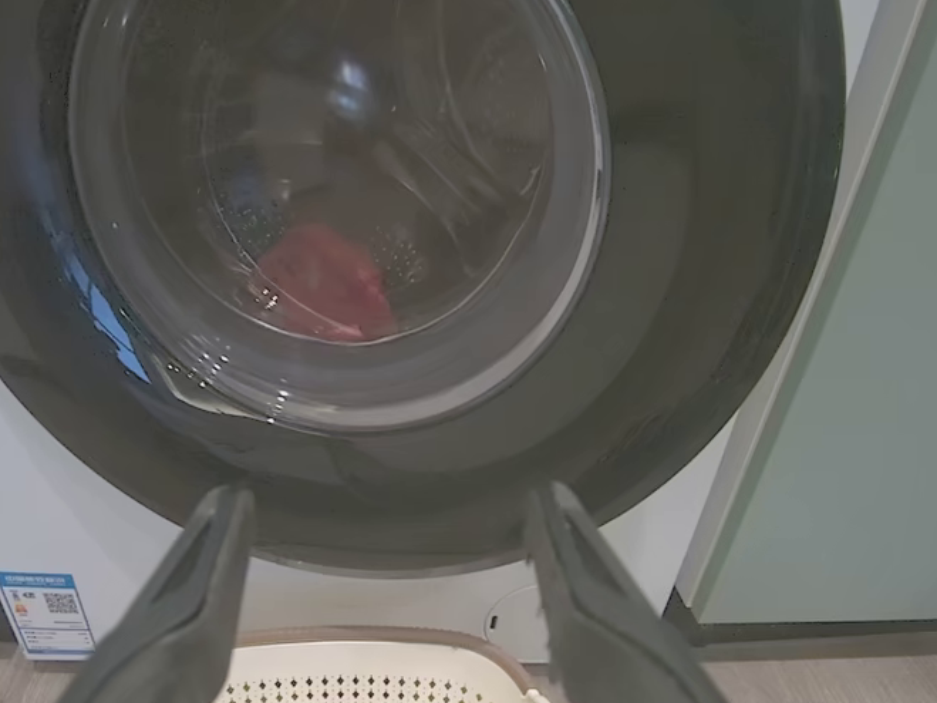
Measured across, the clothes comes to 6.2 centimeters.
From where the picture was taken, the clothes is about 47.8 centimeters away.
